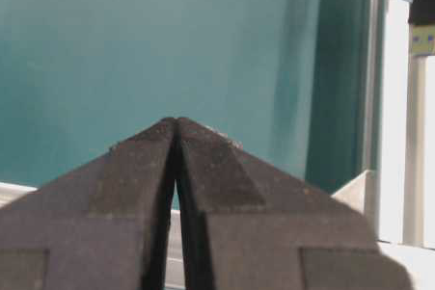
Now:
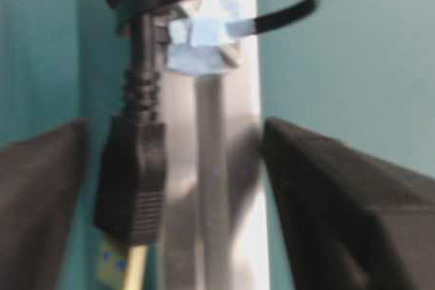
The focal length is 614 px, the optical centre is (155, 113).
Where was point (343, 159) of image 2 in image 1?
on the gripper
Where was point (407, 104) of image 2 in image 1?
out of view
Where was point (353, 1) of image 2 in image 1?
out of view
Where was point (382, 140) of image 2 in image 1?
out of view
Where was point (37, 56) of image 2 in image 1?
out of view
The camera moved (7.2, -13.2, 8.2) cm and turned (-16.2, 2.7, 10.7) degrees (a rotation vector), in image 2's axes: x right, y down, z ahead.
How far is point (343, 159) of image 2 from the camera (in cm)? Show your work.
Same point in image 1: it moves with the camera, so can't triangulate
Depth: about 11.5 cm
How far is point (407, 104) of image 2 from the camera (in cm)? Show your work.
Same point in image 1: out of view, so can't triangulate
Depth: about 20.0 cm
